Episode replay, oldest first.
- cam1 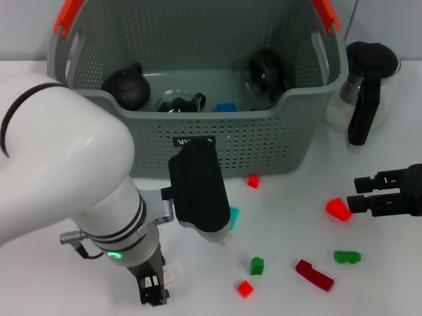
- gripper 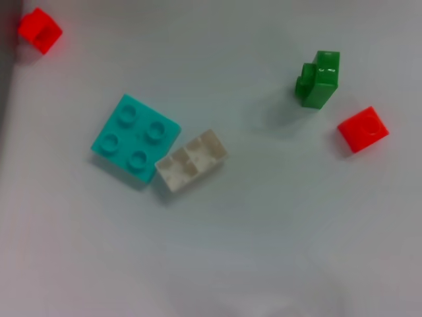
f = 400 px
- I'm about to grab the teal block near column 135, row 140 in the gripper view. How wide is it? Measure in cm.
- about 3.1 cm
